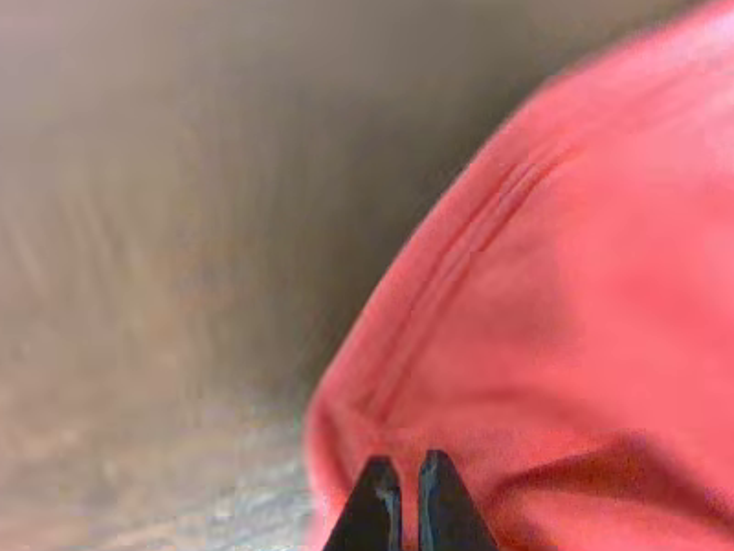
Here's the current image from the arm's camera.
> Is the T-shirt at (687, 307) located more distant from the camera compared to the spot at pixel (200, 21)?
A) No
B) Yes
A) No
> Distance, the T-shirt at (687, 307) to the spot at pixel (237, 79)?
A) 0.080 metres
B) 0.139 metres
B) 0.139 metres
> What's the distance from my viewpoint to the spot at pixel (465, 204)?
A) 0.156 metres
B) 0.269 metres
A) 0.156 metres
